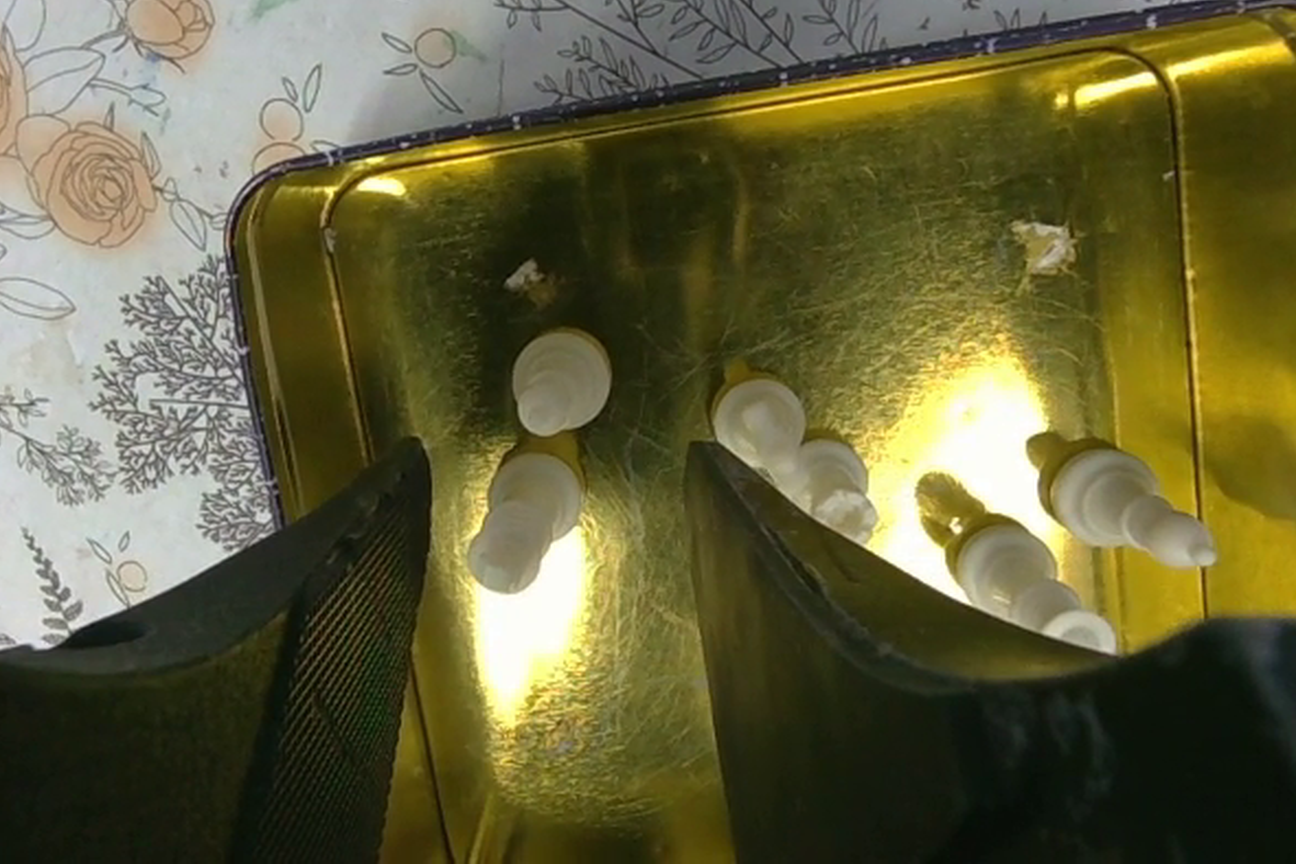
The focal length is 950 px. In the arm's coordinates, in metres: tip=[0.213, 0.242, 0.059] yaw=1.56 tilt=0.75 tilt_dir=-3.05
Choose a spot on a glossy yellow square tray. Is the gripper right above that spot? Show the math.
Glossy yellow square tray: pixel (1009, 233)
Where the gripper would land: (576, 425)
Gap right in the picture: about 0.084 m
Gap up in the picture: about 0.035 m
Picture right, in the arm's axes = (cos(yaw), sin(yaw)) = (cos(1.56), sin(1.56)) = (0.011, 1.000)
Picture up, in the arm's axes = (-sin(yaw), cos(yaw)) = (-1.000, 0.011)
Move = gap right * picture right + gap up * picture up = 0.084 * (0.011, 1.000) + 0.035 * (-1.000, 0.011) = (-0.034, 0.084) m
Target = tip + move = (0.213, 0.242) + (-0.034, 0.084) = (0.179, 0.326) m
Length of the move = sqrt((-0.034)^2 + 0.084^2) = 0.091 m
Lined up (within 0.02 m)? 0.091 >= 0.02, so no
